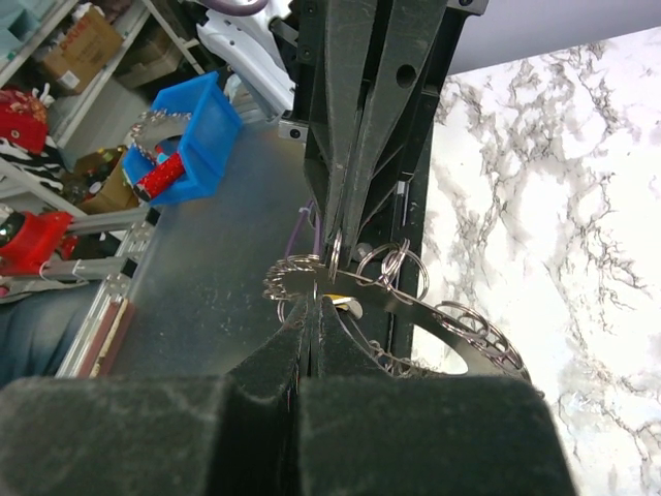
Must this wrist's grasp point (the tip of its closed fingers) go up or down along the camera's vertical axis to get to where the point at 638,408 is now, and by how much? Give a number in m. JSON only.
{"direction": "down", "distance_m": 0.119}

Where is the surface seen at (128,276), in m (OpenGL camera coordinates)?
(-0.380, -0.049, -0.749)

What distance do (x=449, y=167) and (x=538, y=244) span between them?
173 mm

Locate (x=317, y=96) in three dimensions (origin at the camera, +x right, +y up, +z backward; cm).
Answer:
(-0.7, 7.3, -19.2)

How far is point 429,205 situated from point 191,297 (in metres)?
0.401

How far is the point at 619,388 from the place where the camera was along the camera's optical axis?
365 mm

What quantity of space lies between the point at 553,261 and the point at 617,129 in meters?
0.201

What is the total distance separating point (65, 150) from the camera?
1850mm

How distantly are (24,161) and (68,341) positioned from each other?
1218 mm

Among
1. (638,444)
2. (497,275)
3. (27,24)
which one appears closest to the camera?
(638,444)

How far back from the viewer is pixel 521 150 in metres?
0.542

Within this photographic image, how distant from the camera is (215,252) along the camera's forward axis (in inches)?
27.11

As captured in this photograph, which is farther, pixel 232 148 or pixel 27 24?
pixel 27 24

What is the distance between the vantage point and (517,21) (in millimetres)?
610

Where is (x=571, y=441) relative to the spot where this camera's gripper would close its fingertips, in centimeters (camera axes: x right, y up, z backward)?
(22.0, -15.2, -21.1)

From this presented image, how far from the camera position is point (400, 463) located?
3.0cm

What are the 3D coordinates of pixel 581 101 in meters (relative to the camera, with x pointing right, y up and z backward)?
(0.335, 0.200, -0.540)

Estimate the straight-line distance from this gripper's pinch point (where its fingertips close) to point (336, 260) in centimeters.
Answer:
2.1

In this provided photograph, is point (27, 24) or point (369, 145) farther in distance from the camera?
point (27, 24)

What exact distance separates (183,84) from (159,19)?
6.301 ft

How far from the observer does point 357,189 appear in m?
0.163

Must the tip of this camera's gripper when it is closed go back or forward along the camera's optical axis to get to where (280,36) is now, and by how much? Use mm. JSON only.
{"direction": "forward", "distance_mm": 173}

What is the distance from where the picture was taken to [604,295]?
40.9 cm

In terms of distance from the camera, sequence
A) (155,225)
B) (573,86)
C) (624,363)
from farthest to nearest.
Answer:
(155,225) > (573,86) > (624,363)

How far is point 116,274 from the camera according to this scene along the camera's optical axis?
0.740 meters

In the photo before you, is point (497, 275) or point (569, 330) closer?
point (569, 330)

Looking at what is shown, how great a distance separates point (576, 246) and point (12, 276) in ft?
3.564
